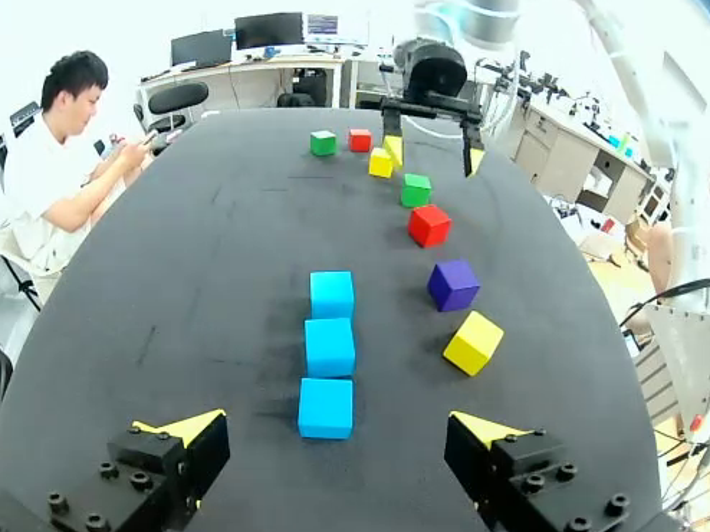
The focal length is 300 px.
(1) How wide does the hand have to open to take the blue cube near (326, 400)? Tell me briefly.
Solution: The blue cube near (326, 400): about 3.0 centimeters.
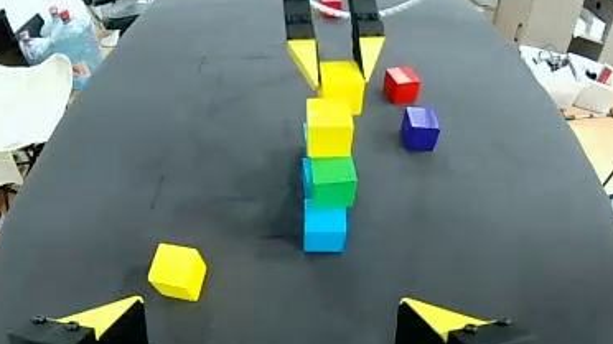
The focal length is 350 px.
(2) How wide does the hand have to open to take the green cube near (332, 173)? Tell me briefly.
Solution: The green cube near (332, 173): about 3.1 centimeters.
